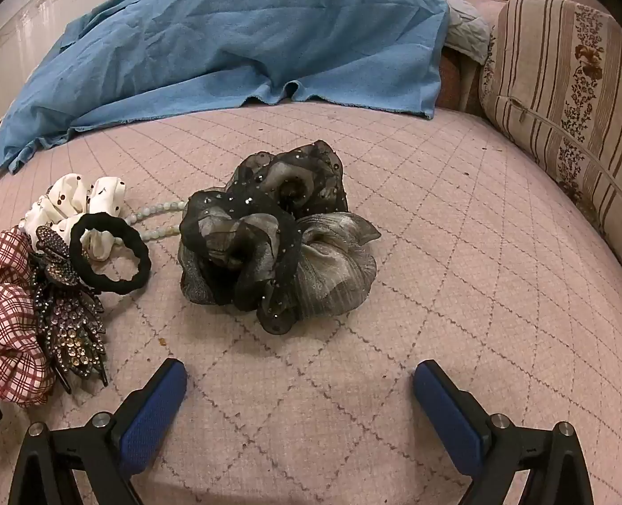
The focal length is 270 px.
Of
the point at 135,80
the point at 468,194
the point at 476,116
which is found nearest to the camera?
the point at 468,194

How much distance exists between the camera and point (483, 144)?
31.7 centimetres

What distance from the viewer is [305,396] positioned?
3.80 inches

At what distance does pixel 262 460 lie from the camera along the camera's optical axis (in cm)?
7.7

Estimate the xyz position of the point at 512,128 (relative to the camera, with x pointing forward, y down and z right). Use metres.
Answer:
(0.359, -0.236, 0.363)

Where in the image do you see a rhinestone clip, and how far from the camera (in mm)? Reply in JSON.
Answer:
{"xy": [69, 327], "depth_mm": 84}

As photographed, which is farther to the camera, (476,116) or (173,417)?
(476,116)

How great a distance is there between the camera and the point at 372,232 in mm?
138

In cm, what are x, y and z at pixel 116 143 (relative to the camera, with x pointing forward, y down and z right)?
(27.0, -15.1, -24.9)

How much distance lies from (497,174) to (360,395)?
28.5 cm

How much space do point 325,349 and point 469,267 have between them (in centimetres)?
10.4

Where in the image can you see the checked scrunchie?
(11, 331)

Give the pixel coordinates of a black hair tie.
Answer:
(109,253)

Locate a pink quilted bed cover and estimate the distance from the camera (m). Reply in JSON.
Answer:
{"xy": [439, 286], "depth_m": 0.137}

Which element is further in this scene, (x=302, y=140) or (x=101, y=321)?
(x=302, y=140)

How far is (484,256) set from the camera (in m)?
0.155

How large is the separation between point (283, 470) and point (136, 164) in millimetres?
279

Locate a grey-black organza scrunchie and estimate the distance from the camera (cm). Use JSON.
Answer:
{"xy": [274, 237], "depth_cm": 10.0}

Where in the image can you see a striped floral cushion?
(573, 108)

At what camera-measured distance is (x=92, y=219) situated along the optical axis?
0.382 feet

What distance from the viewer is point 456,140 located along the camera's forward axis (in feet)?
0.986

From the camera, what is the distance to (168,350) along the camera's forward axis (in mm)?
106
